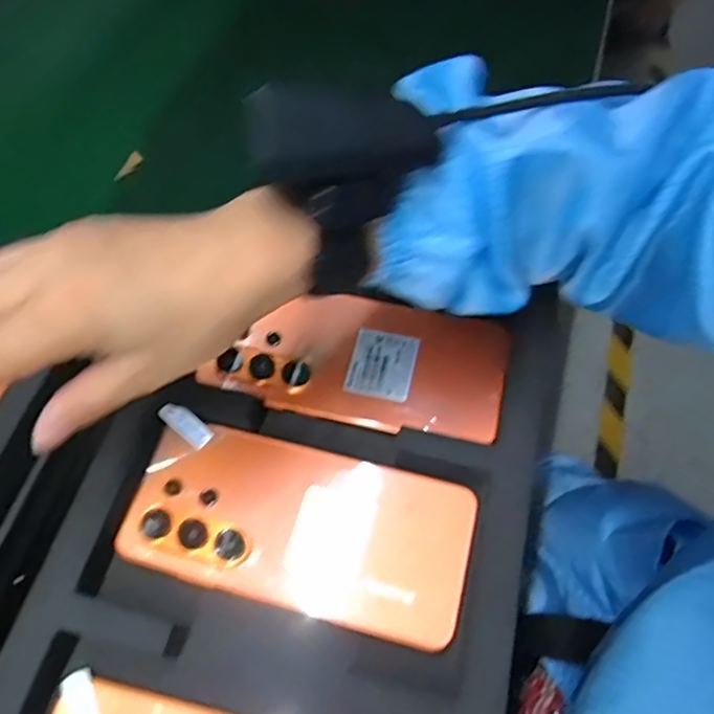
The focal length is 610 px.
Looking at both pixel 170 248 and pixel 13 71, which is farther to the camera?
pixel 13 71

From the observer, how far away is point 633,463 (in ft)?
3.77

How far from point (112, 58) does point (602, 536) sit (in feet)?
2.90

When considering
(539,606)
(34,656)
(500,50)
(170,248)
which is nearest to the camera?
(170,248)

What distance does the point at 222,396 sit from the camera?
0.34 metres

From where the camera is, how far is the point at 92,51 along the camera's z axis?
2.867ft

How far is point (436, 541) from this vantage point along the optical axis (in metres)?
0.30

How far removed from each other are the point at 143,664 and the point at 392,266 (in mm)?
212

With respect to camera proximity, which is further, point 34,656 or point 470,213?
point 34,656

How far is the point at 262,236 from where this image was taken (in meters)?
0.22

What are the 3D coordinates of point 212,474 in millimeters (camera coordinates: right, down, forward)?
(-77, 62, 321)

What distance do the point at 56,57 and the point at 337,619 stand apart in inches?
36.36

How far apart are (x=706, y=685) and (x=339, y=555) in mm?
162

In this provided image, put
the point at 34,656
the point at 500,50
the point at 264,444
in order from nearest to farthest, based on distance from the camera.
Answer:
the point at 34,656, the point at 264,444, the point at 500,50

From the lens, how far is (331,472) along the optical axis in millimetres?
319

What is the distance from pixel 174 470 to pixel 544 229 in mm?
220

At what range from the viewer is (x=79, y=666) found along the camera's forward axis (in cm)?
27.8

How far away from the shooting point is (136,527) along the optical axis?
30.6 cm

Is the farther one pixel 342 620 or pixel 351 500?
pixel 351 500

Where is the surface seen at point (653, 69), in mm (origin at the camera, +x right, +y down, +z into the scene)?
(871, -844, 1784)

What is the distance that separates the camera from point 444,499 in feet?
1.02

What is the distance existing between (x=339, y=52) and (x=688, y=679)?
33.08 inches

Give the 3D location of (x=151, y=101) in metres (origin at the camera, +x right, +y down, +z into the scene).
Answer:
(-0.304, -0.378, 0.898)
